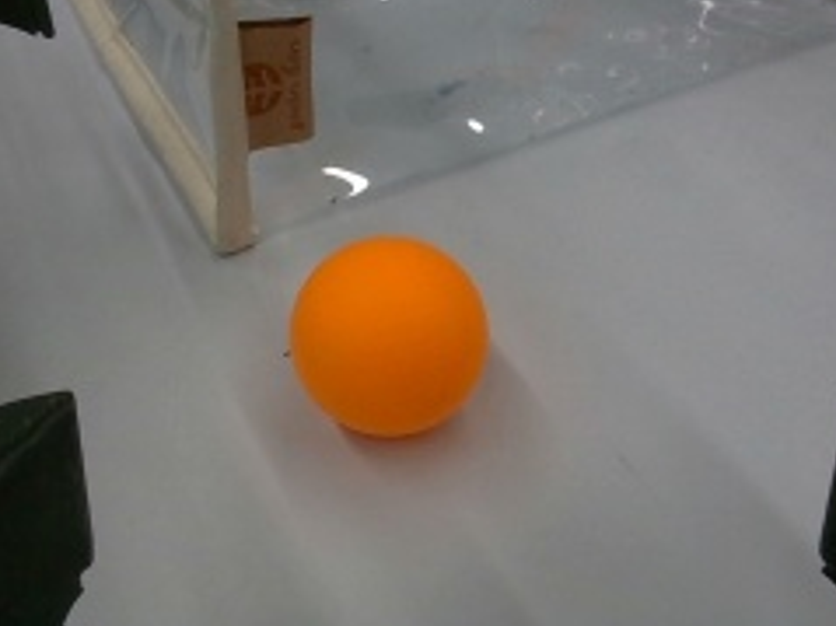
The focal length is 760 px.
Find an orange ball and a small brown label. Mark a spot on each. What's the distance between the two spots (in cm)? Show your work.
Orange ball: pixel (390, 326), depth ≈ 13.8 cm
Small brown label: pixel (274, 40), depth ≈ 16.4 cm
Difference across the image ≈ 6.8 cm
Depth difference = 16.4 - 13.8 = 2.6 cm
Distance = √(difference across the image² + depth difference²) = √(6.8² + 2.6²) = 7.3 cm
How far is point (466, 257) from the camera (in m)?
0.198
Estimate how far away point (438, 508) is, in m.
0.155
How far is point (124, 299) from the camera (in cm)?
19.1
